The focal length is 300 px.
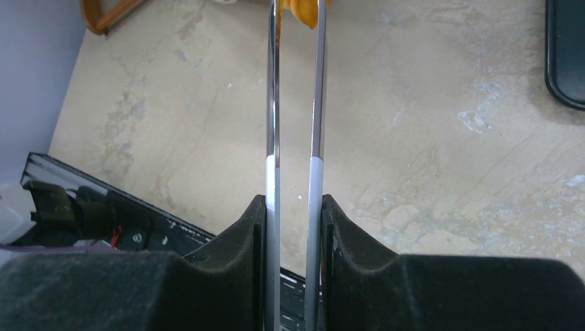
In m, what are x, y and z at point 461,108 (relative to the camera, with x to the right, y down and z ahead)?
(0.188, -0.070, 0.341)

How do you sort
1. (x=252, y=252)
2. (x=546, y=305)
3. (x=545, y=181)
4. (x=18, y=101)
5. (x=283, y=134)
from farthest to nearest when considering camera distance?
(x=18, y=101)
(x=283, y=134)
(x=545, y=181)
(x=252, y=252)
(x=546, y=305)

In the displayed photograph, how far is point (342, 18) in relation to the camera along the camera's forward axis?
0.408 m

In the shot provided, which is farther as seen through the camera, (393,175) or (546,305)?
(393,175)

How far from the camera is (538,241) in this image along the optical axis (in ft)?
0.984

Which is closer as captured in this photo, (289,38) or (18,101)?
(289,38)

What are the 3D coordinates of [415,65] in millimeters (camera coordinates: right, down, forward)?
(145, -129, 365)

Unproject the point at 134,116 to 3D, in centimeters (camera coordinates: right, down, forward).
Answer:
(-29.9, -9.6, 54.1)

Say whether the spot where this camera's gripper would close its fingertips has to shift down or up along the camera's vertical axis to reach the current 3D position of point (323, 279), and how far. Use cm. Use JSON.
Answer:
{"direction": "down", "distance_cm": 2.5}

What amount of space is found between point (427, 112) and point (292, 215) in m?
0.214

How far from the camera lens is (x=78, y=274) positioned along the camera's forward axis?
0.109 feet

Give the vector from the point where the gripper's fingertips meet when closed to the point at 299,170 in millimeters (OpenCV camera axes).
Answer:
(4, -14, 258)

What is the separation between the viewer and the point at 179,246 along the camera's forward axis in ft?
1.531

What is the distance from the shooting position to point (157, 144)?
51.2 cm

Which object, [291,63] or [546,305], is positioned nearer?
[546,305]

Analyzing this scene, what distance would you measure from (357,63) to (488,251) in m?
0.272

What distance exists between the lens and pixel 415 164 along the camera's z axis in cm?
35.3

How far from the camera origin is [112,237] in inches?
19.93

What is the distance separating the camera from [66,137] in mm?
612

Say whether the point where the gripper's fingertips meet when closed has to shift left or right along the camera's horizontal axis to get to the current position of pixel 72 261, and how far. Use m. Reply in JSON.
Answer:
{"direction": "left", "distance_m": 0.025}

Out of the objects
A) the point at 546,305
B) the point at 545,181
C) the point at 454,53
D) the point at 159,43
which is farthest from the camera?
the point at 159,43

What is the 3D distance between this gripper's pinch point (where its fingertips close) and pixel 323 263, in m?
0.045

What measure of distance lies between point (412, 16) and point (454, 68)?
0.289ft

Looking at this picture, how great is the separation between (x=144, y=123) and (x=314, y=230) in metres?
0.508

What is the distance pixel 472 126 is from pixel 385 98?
0.340 feet

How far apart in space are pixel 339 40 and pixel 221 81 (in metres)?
0.194

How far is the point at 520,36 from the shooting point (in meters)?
0.326
